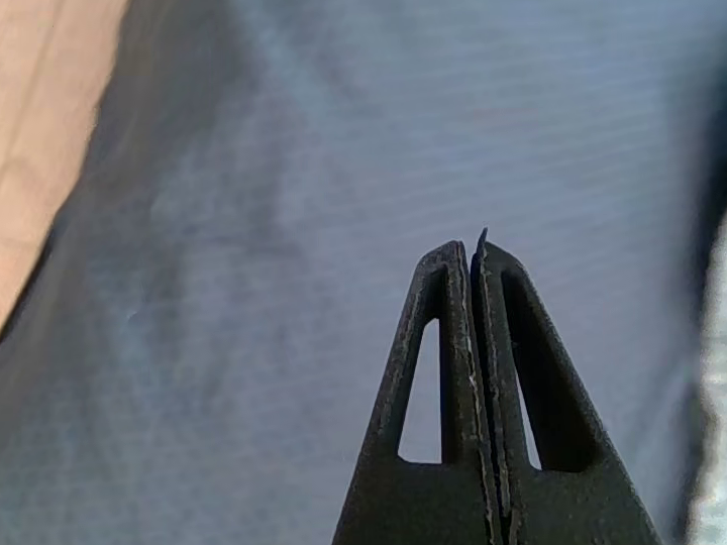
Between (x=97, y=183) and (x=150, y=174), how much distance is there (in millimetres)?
31

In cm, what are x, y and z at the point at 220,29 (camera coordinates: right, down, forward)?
(-5.1, -8.6, 23.8)

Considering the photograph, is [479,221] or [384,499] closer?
[384,499]

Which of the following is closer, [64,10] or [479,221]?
[479,221]

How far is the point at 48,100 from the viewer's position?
684mm

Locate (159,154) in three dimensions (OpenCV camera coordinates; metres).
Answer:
(-0.073, -0.042, 0.241)

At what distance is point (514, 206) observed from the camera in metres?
0.263

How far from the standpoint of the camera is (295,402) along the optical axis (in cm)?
23.8

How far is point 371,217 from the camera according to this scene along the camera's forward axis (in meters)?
0.241

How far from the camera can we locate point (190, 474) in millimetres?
235

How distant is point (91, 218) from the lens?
0.251 meters

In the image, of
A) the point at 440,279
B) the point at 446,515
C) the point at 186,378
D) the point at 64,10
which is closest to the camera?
the point at 446,515

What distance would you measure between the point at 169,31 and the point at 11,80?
1.689 ft

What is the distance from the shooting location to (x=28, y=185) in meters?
0.685

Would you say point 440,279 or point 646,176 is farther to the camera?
point 646,176

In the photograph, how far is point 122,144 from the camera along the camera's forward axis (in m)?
0.254

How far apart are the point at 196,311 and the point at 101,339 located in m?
0.036

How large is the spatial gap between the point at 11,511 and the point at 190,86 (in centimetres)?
16.6

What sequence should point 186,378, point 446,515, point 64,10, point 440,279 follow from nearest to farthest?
point 446,515 < point 440,279 < point 186,378 < point 64,10

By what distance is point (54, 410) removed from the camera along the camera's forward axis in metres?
0.238

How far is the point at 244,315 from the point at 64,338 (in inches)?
2.66

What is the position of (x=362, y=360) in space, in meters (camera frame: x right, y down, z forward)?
(0.000, 0.033, 0.243)

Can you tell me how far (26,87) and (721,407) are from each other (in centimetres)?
68.0
